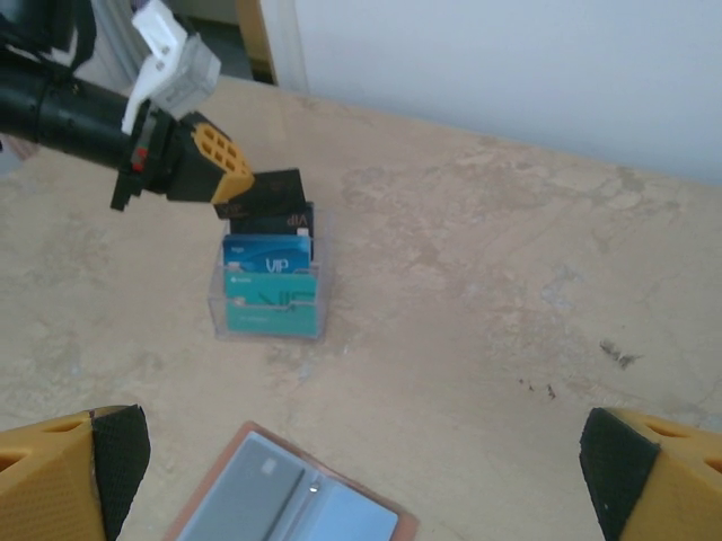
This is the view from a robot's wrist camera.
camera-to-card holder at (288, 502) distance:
33.3 centimetres
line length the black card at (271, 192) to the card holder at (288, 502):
25.8 centimetres
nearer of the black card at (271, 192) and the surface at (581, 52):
the black card at (271, 192)
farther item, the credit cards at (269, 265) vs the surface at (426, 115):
the surface at (426, 115)
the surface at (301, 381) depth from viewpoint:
40.1 centimetres
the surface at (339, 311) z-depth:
44.4 centimetres
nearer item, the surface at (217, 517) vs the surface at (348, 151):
the surface at (217, 517)
